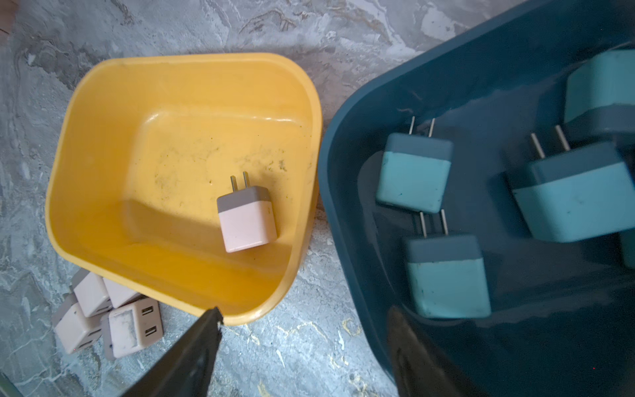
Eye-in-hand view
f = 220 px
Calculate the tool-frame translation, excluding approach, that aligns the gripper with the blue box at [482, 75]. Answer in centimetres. Shift 11.2 cm to the right and 8.9 cm up.
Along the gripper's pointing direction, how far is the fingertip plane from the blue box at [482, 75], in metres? 0.102 m in the pointing direction.
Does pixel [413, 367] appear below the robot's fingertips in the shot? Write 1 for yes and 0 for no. 1.
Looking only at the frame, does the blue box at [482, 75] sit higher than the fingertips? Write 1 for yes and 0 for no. 1.
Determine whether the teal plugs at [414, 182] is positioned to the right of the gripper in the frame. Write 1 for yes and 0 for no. 1
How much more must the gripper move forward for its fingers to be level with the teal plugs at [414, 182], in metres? Still 0.074 m.
